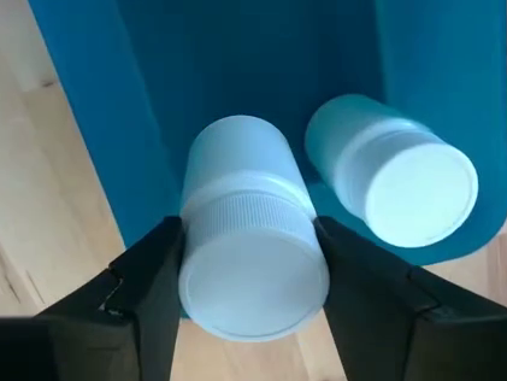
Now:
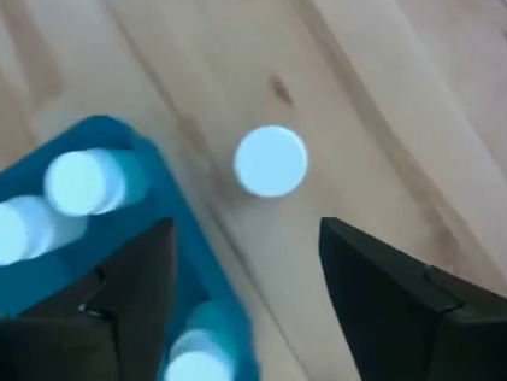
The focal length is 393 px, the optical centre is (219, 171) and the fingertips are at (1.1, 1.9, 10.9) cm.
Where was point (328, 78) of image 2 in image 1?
out of view
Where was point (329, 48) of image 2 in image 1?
out of view
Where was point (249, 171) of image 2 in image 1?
out of view
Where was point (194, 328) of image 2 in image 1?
[388, 120]
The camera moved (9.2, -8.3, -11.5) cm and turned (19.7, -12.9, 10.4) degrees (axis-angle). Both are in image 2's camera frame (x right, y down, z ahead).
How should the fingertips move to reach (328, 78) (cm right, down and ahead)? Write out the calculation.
In image 1: out of view, so can't triangulate
Depth: about 26.0 cm
Right of the camera = (x - centre x) * depth / focal length = (328 - 219) * 26.0 / 393 = 7.2 cm
Down from the camera = (y - centre y) * depth / focal length = (78 - 171) * 26.0 / 393 = -6.2 cm
Offset = (right, down, depth) - fingertips = (7.2, -6.2, 26.0) - (1.1, 1.9, 10.9) = (6.1, -8.1, 15.1) cm
Between the fingers? no
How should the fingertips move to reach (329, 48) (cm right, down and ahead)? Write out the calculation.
In image 1: out of view, so can't triangulate
Depth: about 25.9 cm
Right of the camera = (x - centre x) * depth / focal length = (329 - 219) * 25.9 / 393 = 7.2 cm
Down from the camera = (y - centre y) * depth / focal length = (48 - 171) * 25.9 / 393 = -8.1 cm
Offset = (right, down, depth) - fingertips = (7.2, -8.1, 25.9) - (1.1, 1.9, 10.9) = (6.1, -10.0, 15.0) cm
Between the fingers? no
